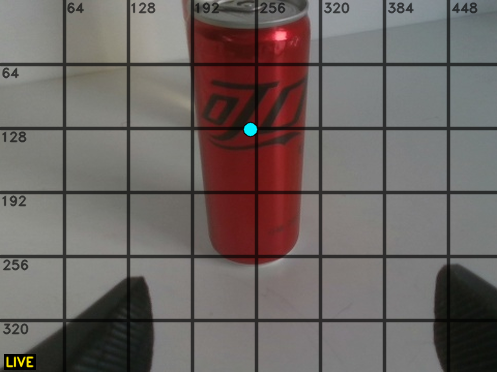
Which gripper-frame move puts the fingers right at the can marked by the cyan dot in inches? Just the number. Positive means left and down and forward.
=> [+0.7, -0.8, +4.3]
